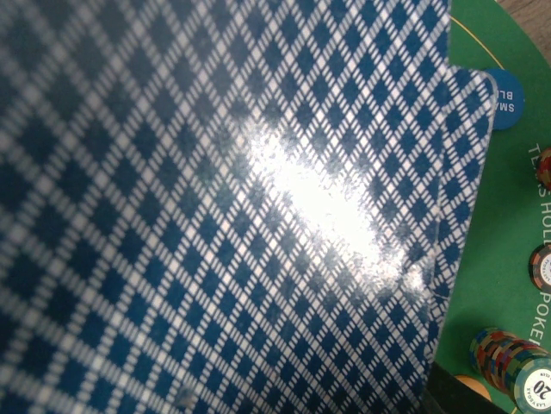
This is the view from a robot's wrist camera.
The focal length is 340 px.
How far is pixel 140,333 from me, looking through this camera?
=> Roughly 32 millimeters from the viewpoint.
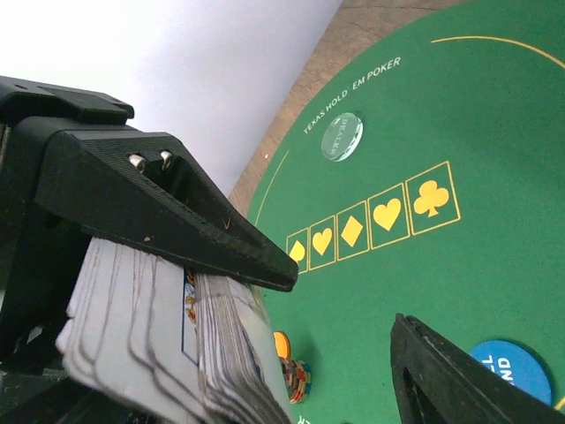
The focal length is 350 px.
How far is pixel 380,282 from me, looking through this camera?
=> Roughly 309 millimeters from the viewpoint.
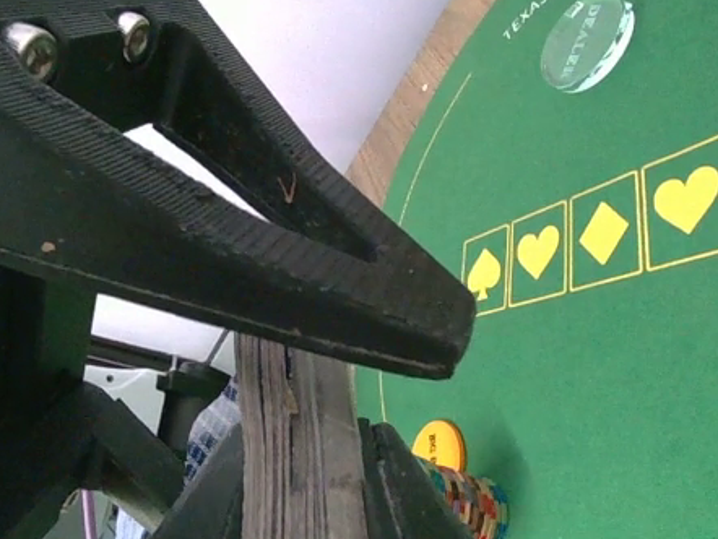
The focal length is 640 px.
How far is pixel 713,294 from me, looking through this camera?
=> Roughly 276 millimeters from the viewpoint.
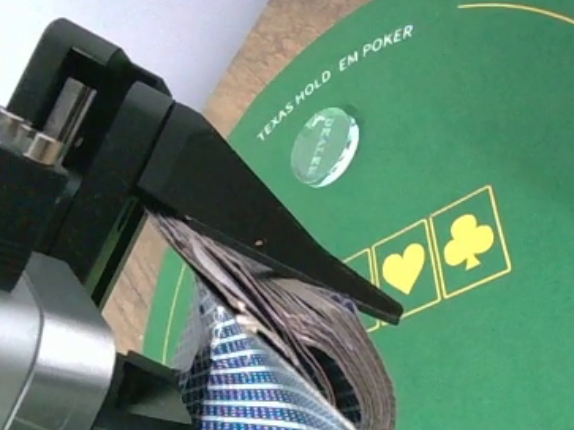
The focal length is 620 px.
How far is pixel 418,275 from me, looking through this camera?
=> Roughly 357 millimeters from the viewpoint.
